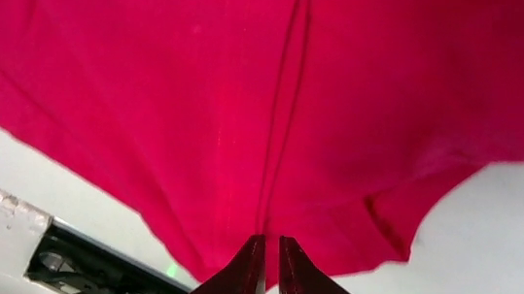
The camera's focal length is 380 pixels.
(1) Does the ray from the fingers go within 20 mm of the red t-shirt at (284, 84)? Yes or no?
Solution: No
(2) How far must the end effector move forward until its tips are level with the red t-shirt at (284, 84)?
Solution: ~44 mm
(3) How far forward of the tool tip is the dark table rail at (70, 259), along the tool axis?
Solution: ~65 mm
